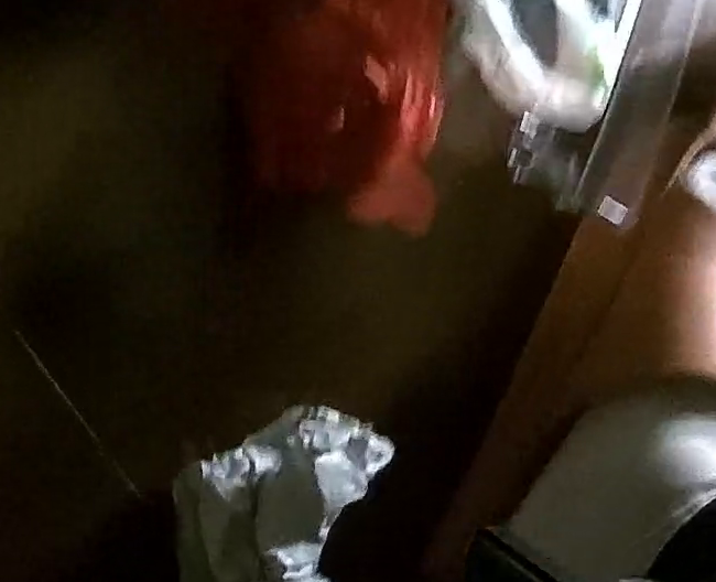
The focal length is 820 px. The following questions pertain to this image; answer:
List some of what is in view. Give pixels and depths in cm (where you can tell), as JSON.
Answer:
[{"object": "red plastic bag", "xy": [347, 46], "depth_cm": 28.2}, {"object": "crumpled silver foil wrapper", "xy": [283, 542], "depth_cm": 30.5}, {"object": "clear plastic container", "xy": [622, 81]}]

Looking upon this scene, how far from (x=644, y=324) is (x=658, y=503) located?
0.078m

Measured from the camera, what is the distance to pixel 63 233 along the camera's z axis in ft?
0.939

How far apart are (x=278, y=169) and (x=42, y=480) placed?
147 millimetres

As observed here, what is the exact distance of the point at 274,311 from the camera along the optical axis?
324mm

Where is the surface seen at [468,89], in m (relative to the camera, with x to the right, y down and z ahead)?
(0.049, -0.086, 0.348)

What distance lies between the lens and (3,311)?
0.280 meters

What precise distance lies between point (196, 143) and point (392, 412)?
138 millimetres

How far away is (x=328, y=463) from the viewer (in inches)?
11.78

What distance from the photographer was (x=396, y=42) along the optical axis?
28.7 centimetres

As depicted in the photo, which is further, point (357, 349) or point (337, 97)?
point (357, 349)

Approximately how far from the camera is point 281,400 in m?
0.328

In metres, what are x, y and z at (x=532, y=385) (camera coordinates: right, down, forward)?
(0.079, 0.041, 0.366)

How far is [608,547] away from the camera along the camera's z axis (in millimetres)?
290

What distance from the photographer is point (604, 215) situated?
1.136 ft

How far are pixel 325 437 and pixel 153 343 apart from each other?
74 millimetres

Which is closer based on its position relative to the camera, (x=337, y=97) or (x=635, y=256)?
(x=337, y=97)
